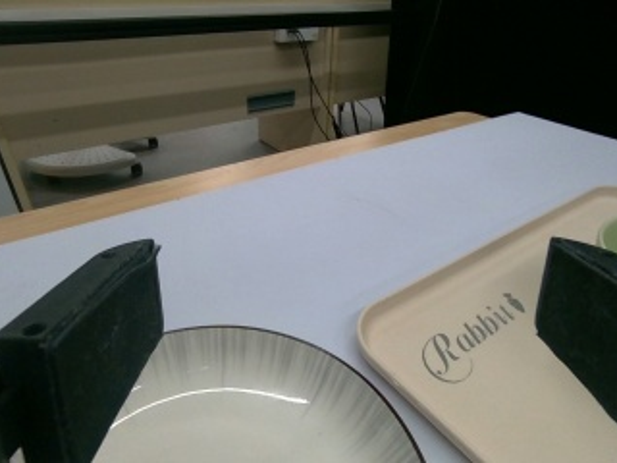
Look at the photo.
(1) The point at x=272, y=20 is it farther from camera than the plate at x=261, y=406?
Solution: Yes.
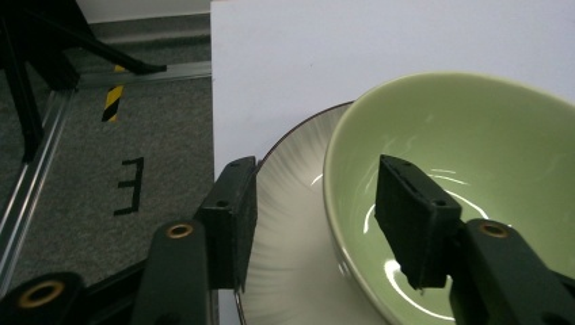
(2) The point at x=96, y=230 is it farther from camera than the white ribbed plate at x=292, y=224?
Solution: Yes.
